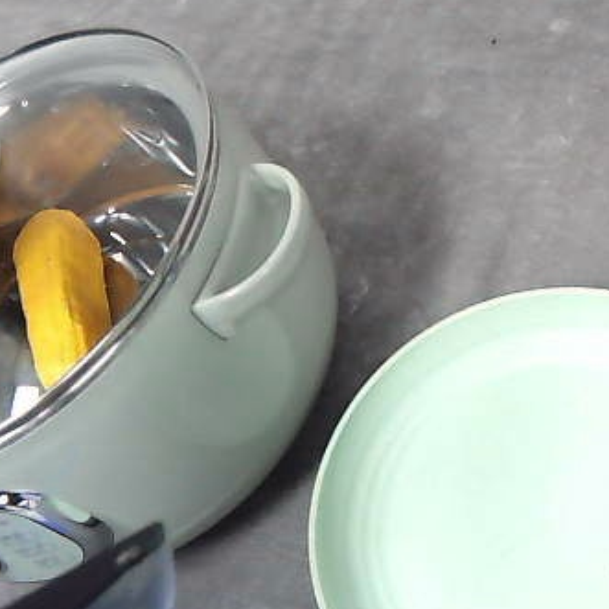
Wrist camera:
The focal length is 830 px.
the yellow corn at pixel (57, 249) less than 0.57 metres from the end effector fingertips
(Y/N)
Y

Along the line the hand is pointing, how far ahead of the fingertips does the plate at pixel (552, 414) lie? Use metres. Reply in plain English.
Only counting the approach direction, the plate at pixel (552, 414) is forward of the fingertip plane by 0.226 metres.

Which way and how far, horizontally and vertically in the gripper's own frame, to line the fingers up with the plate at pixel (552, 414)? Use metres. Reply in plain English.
Aligning the claw with the plate at pixel (552, 414) in gripper coordinates takes 0.070 metres right and 0.075 metres down.

